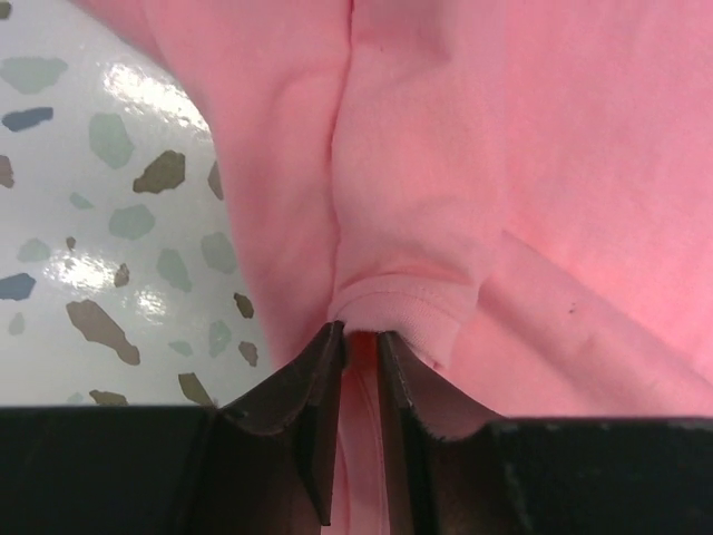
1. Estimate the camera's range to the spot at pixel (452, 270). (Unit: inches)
The camera is 6.2 in from the spot at pixel (452, 270).
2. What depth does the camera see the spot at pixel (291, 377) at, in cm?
That's 9.2 cm.
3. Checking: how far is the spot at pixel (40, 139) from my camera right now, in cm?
Looks like 14.5 cm.
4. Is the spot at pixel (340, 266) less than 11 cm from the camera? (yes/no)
No
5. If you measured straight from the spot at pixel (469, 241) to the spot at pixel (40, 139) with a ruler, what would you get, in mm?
I get 150 mm.
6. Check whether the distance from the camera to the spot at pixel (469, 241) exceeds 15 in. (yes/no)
No
